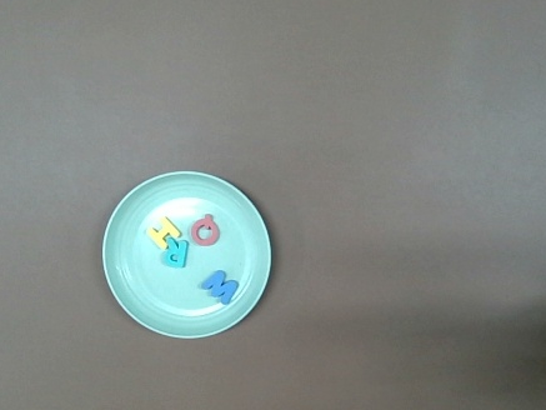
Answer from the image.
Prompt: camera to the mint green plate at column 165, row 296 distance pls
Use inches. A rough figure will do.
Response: 24in.

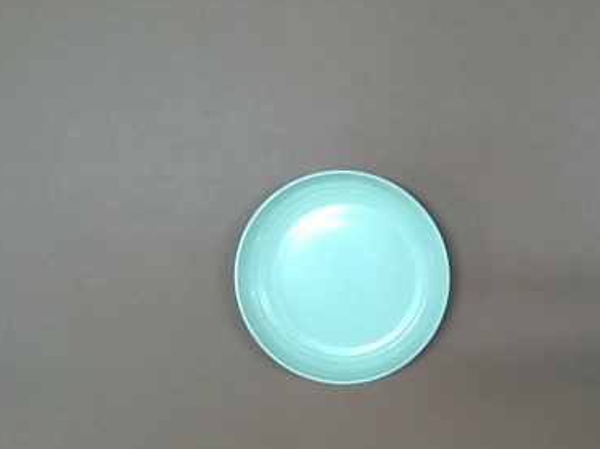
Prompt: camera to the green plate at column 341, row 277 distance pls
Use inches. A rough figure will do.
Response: 24in.

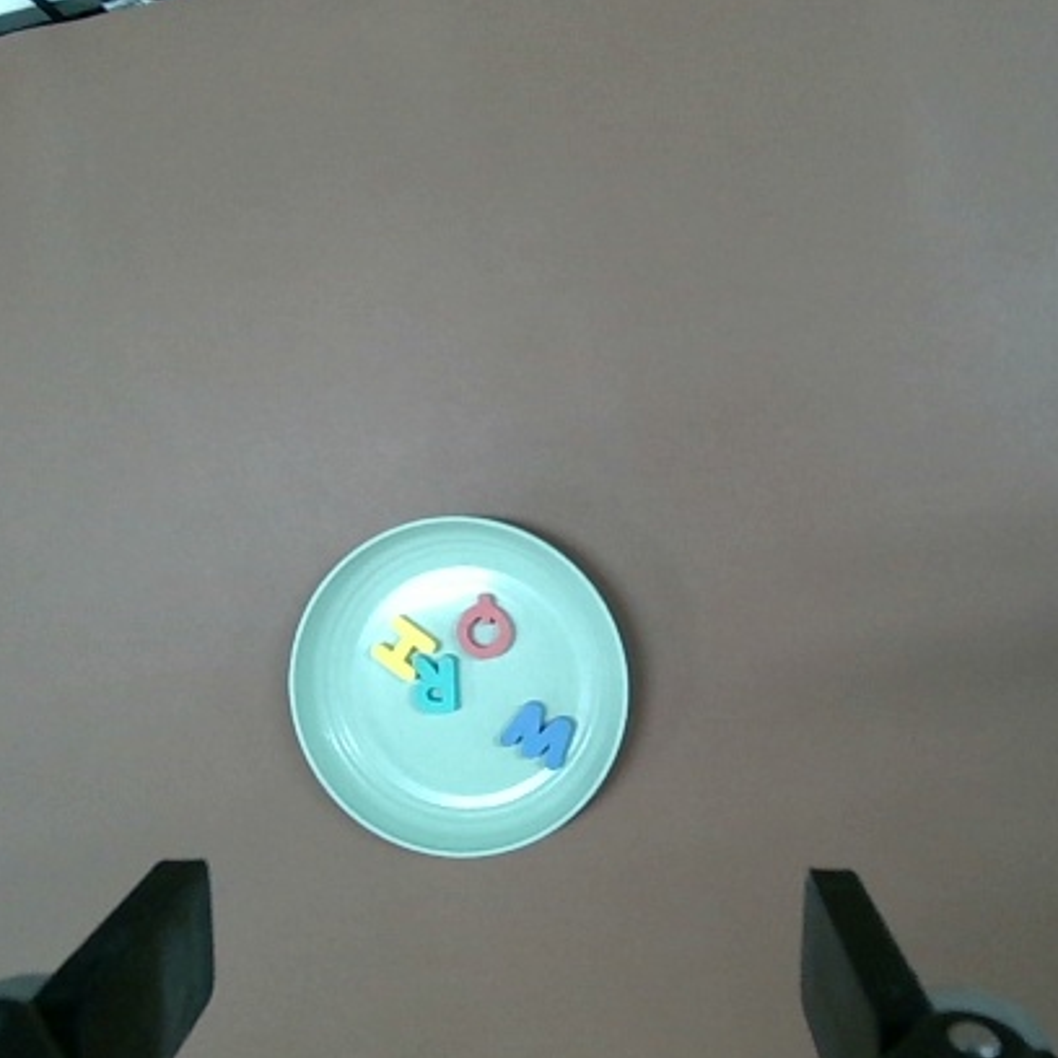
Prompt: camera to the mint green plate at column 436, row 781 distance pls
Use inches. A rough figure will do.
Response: 24in.

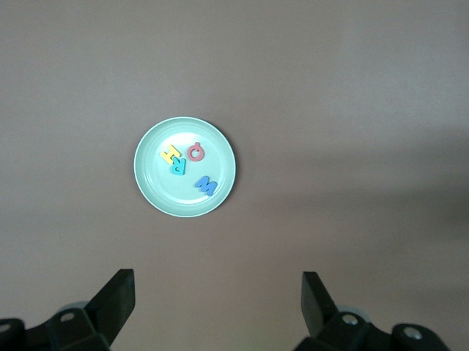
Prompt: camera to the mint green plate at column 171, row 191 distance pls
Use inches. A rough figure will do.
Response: 23in.

